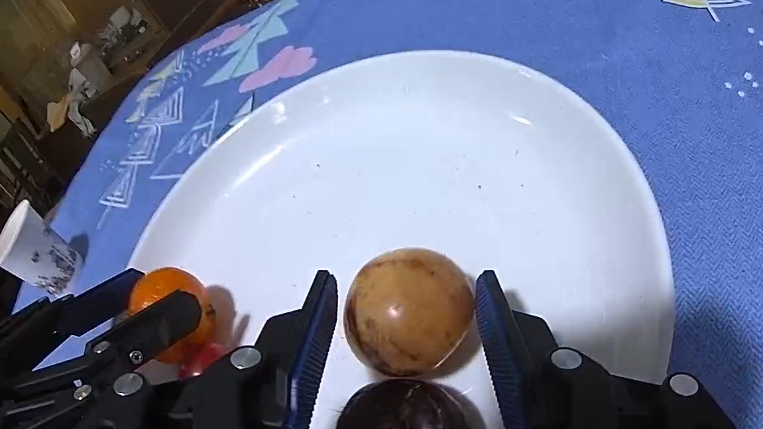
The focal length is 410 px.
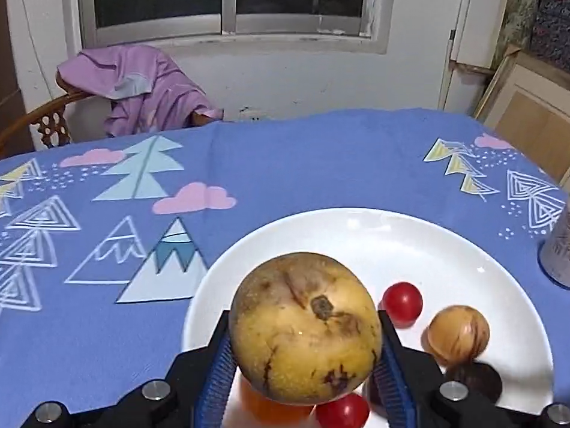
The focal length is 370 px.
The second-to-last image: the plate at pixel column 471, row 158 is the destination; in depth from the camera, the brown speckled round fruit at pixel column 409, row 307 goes farther
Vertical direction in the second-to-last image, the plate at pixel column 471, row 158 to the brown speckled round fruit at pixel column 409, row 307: down.
